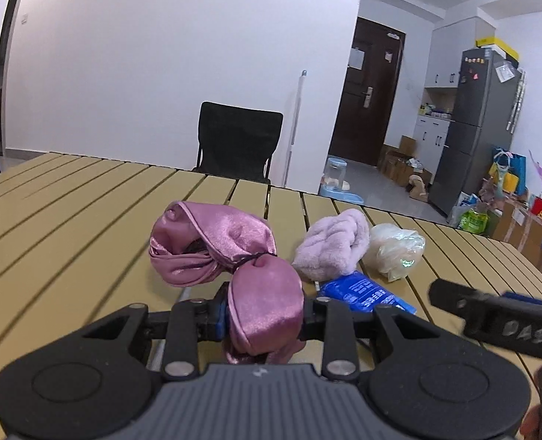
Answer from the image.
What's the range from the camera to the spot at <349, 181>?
2.861 m.
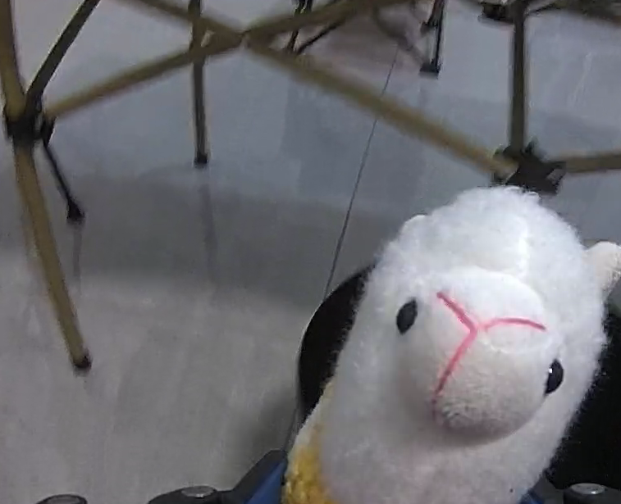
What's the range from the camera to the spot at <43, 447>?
0.579 m.
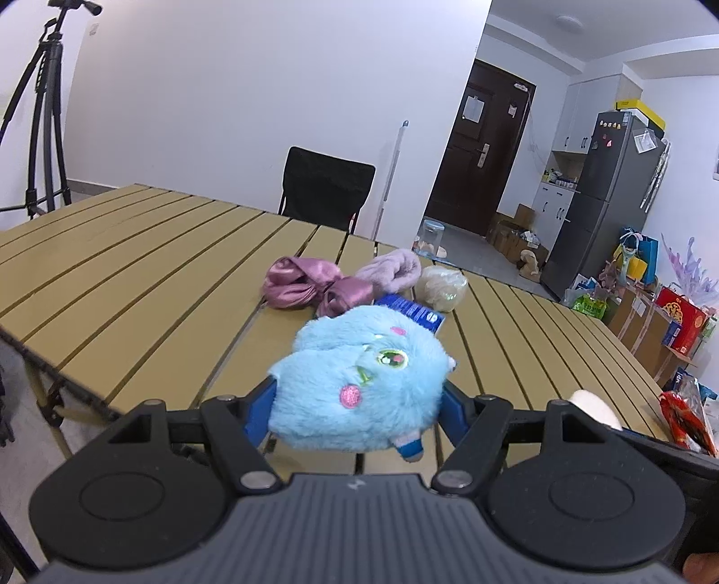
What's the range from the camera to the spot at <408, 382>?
0.127 m.
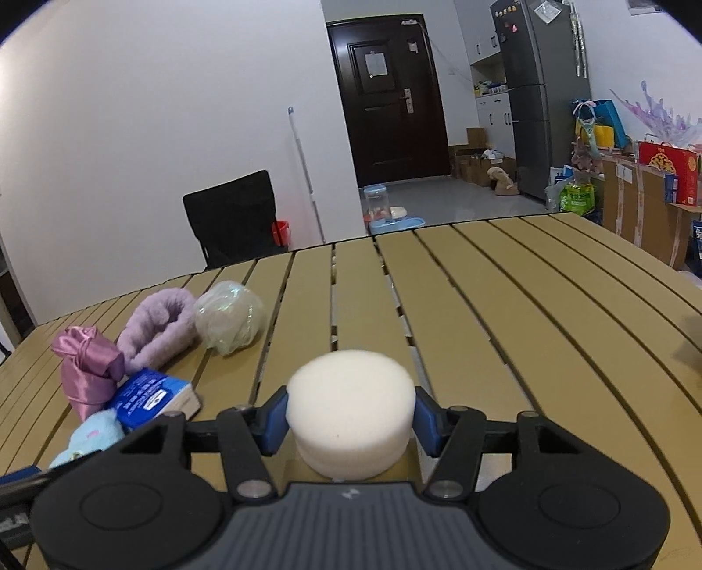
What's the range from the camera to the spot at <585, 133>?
1.506 m.
